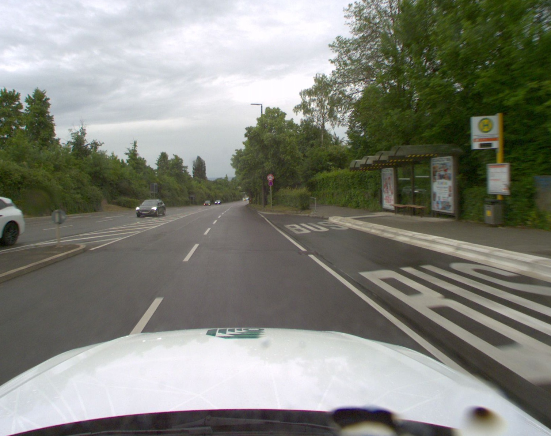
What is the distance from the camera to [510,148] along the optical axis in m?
11.5

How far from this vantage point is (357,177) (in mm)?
23922

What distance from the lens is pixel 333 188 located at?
29.8m

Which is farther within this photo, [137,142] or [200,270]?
[137,142]

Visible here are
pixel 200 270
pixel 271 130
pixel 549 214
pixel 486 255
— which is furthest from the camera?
pixel 271 130

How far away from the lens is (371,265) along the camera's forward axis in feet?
25.2

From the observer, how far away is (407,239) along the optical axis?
35.3ft

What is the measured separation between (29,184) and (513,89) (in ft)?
105

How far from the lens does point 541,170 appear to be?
10632 millimetres

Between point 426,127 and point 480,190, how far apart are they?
468cm

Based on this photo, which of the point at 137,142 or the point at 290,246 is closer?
the point at 290,246

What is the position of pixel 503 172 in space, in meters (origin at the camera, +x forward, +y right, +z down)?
(12.72, 7.39, -1.52)

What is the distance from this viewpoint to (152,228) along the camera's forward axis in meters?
17.5

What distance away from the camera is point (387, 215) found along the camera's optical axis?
17.3 meters

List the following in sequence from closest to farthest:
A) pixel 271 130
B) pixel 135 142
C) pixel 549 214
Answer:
pixel 549 214, pixel 271 130, pixel 135 142

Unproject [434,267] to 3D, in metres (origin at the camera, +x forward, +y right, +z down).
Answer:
(7.15, 2.90, 0.89)

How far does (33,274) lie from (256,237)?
768 cm

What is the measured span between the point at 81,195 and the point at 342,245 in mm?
33798

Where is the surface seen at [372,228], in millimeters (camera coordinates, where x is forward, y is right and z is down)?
(13478, 3384, 354)

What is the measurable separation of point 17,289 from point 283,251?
6198 millimetres

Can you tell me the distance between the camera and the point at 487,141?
36.1 feet

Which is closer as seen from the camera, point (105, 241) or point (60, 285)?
point (60, 285)

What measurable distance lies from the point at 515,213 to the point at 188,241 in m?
9.67
